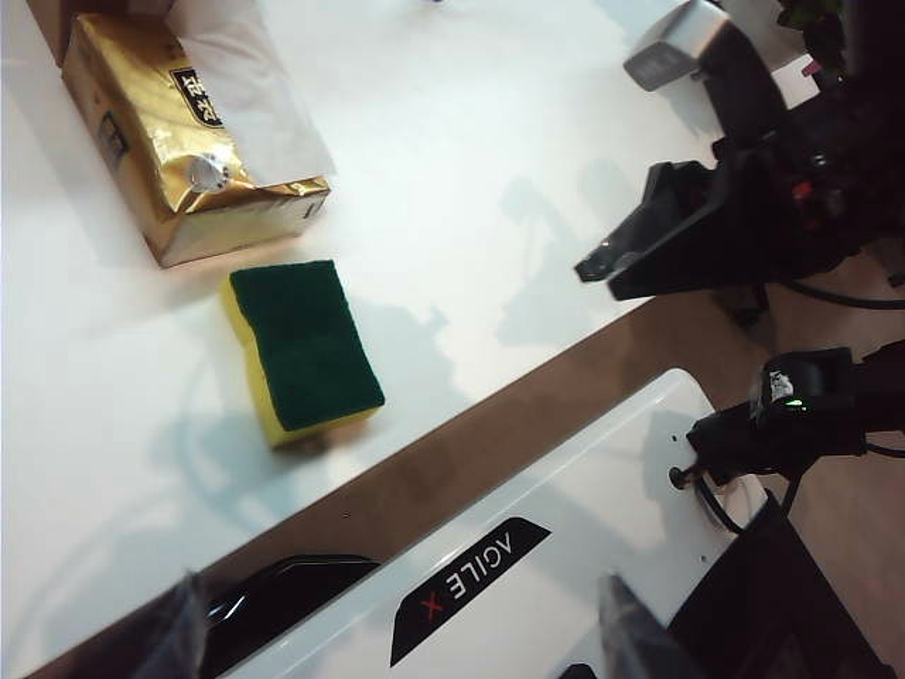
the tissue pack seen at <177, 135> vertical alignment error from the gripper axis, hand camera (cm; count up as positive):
0.6
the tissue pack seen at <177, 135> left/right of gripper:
left
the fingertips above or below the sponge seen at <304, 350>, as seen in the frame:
below
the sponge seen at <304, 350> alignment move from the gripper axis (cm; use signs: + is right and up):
(-9.1, -11.4)
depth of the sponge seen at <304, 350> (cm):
39.0
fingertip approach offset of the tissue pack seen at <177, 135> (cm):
30.2
